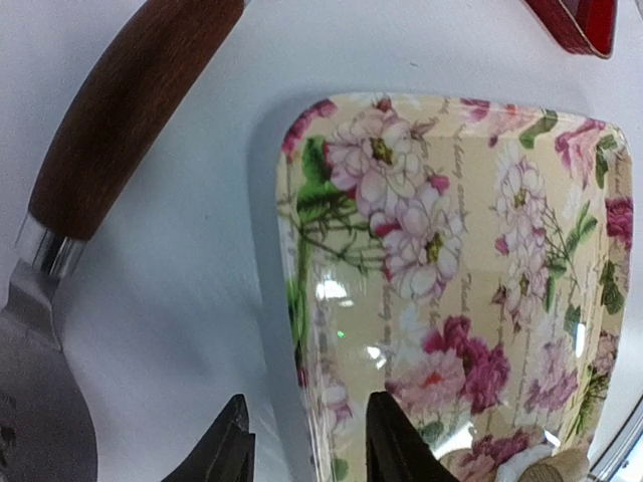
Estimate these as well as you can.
### which way do i move the gripper sideways to line up with the knife at <112, 132>?
Left.

### Which sideways direction is toward the red tray at <578, 24> for the gripper, left or right?
Right.

### Relative to the camera, is the red tray at <578, 24> closer or farther than the knife at <112, 132>?
Farther.

